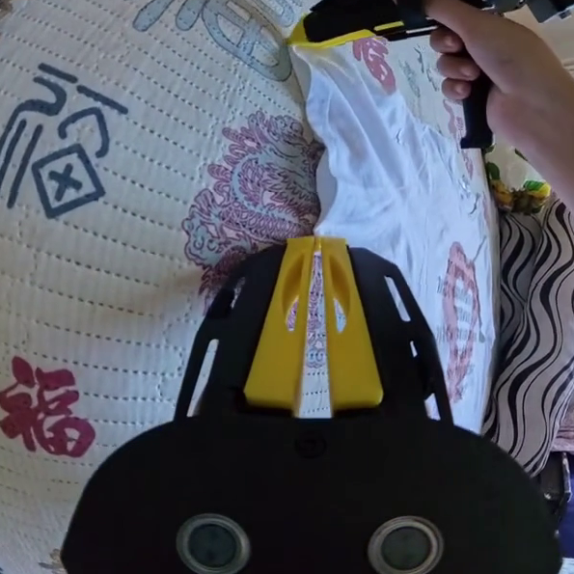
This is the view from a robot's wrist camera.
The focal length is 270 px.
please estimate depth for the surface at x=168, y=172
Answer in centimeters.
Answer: 12.5 cm, roughly.
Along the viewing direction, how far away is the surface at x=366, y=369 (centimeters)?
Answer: Roughly 7.0 cm from the viewpoint.
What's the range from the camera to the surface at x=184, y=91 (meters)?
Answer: I'd estimate 0.125 m.
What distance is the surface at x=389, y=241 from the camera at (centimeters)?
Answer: Close to 26.2 cm.
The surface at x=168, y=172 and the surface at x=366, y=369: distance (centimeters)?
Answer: Approximately 12.8 cm.
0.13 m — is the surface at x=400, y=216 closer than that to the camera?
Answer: nope
